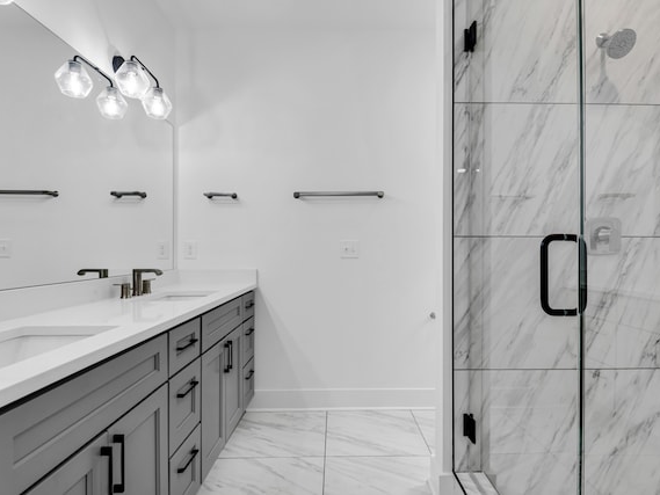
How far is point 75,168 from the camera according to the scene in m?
1.85

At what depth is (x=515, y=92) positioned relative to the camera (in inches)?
52.8

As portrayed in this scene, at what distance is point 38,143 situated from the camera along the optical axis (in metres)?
1.62

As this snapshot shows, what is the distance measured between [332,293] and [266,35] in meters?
1.73

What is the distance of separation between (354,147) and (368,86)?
409mm

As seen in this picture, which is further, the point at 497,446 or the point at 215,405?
the point at 215,405

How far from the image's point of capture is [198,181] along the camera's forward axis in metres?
2.75

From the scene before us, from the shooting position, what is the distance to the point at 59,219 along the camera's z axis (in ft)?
5.70

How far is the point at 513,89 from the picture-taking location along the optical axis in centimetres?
136

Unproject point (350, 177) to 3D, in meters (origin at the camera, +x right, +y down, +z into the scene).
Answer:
(0.14, -0.45, 2.71)

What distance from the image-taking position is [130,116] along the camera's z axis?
90.8 inches

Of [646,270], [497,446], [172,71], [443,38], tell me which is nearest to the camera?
[646,270]

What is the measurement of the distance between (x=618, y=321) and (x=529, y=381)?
42 cm

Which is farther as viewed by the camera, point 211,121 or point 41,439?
point 211,121

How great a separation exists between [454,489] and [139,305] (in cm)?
147

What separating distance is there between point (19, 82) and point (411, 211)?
205cm

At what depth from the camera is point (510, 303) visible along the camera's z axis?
1.40 m

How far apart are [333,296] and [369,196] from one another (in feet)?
2.25

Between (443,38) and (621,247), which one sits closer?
(621,247)

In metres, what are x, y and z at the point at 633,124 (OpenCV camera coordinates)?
(0.67, -0.27, 0.90)

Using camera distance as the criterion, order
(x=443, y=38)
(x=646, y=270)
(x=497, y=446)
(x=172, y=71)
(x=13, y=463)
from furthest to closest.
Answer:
(x=172, y=71)
(x=443, y=38)
(x=497, y=446)
(x=646, y=270)
(x=13, y=463)

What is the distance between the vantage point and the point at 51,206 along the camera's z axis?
1.68 metres

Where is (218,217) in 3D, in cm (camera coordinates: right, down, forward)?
(-72, -20, 274)
